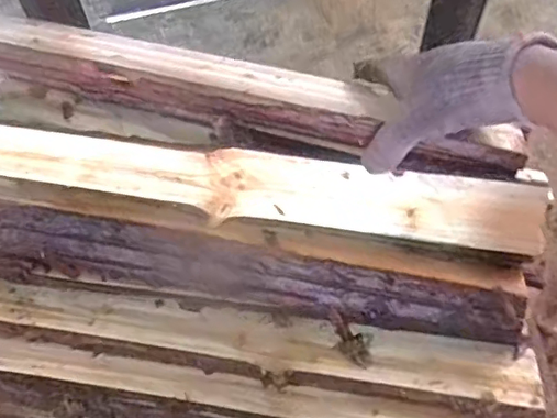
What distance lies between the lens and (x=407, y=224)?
0.510 m

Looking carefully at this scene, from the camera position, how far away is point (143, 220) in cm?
53.6

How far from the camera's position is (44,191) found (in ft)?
1.830

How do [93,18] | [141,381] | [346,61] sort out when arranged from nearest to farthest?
[141,381], [346,61], [93,18]

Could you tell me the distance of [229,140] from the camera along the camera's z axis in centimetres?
53.1

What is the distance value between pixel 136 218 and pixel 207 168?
7.3 centimetres

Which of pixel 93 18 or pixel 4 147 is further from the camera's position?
pixel 93 18

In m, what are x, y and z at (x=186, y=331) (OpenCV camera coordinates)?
(-0.076, 0.101, 0.522)

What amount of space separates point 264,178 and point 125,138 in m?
0.130

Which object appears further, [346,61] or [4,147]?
[346,61]

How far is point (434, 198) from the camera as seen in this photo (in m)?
0.507

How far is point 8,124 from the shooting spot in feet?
1.835

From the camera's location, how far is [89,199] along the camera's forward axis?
0.551 m

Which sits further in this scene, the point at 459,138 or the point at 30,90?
the point at 30,90

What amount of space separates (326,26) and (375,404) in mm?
1526

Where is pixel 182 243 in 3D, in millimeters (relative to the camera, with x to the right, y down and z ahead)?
(-80, 29, 530)

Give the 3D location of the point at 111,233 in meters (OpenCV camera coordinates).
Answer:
(-0.141, 0.021, 0.533)

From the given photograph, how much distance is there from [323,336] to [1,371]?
25.9 cm

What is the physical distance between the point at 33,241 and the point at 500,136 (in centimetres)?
40.6

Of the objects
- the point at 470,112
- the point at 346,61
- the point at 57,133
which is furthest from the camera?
the point at 346,61

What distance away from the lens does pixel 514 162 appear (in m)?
0.494

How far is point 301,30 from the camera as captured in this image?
1.838 meters

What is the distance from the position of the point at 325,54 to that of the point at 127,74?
1.325 metres
